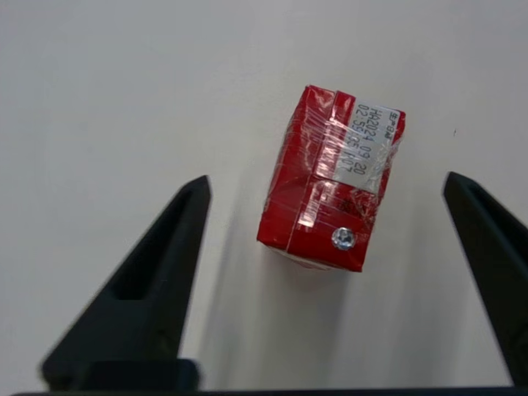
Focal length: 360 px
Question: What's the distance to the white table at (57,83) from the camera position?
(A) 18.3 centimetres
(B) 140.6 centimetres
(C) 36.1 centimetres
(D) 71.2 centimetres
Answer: (A) 18.3 centimetres

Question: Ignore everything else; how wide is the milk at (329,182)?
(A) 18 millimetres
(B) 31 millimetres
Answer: (B) 31 millimetres

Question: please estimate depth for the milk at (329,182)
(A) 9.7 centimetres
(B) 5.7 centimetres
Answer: (A) 9.7 centimetres

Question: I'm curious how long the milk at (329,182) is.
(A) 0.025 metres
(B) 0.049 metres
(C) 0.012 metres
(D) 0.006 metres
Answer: (B) 0.049 metres

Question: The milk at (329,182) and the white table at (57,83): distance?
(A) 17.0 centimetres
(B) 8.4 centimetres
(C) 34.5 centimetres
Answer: (A) 17.0 centimetres

